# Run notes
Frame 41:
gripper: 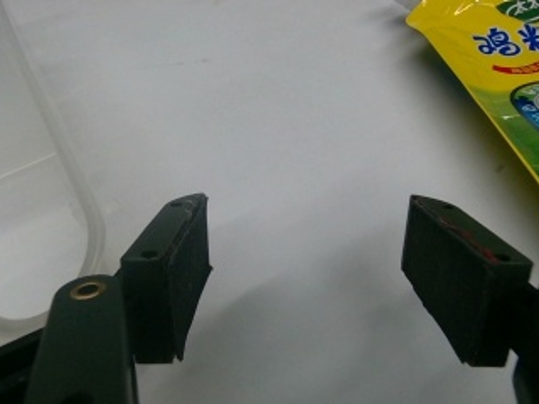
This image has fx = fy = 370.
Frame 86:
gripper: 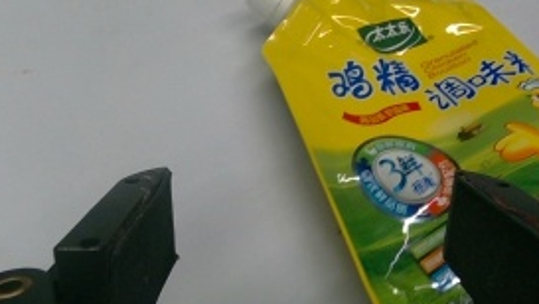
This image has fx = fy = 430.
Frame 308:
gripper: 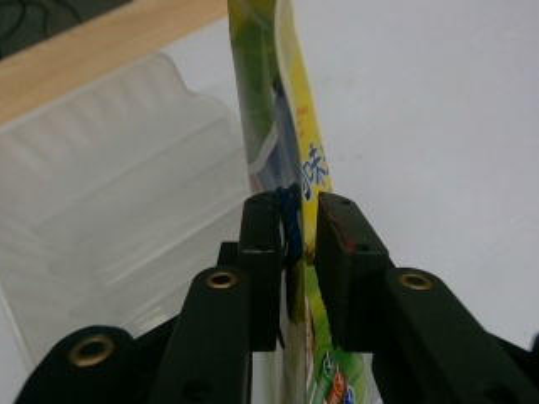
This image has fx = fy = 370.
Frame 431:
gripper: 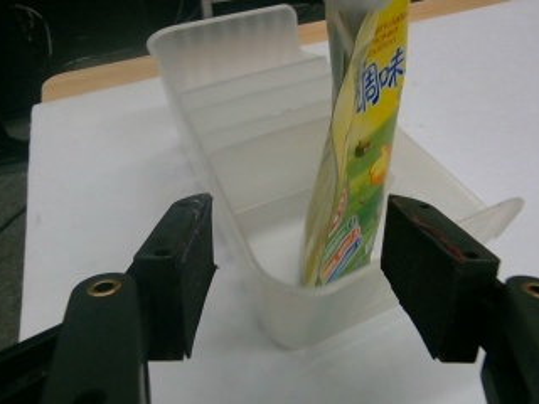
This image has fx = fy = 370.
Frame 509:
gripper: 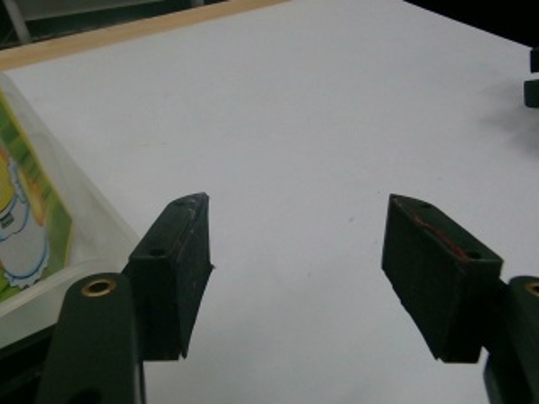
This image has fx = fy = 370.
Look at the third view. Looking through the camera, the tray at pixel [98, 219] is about 0.251 metres away.
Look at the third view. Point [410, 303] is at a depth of 0.067 metres.
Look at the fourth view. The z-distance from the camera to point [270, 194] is 0.278 metres.
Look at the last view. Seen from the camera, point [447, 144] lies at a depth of 0.311 metres.
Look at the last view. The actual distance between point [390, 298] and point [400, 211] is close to 0.129 metres.
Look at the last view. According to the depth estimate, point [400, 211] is 0.093 metres from the camera.
